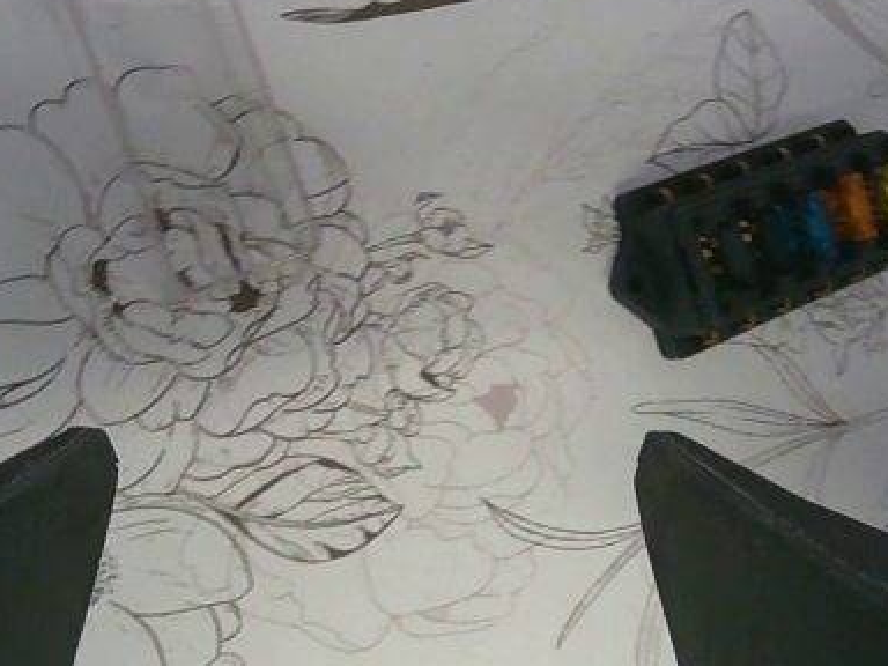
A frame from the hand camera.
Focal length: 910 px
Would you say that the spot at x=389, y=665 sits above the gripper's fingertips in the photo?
no
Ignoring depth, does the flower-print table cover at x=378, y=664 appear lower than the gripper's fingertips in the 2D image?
yes
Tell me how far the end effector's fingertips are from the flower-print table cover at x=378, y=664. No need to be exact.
11 centimetres
